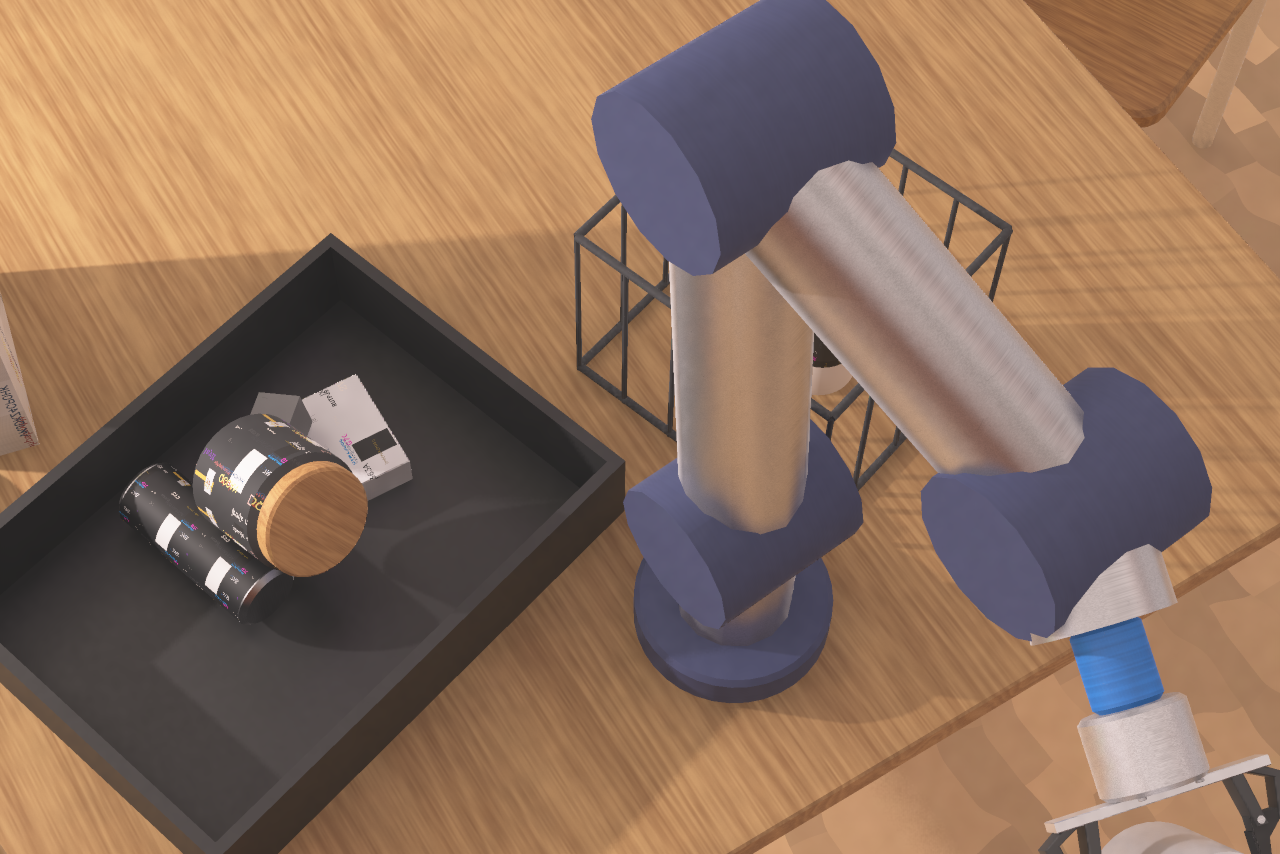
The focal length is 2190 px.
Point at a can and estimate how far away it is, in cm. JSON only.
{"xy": [200, 545], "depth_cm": 155.7}
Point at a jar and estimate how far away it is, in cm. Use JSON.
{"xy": [280, 495], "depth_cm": 146.5}
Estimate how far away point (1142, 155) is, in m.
1.81
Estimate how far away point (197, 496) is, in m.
1.53
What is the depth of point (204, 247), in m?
1.75
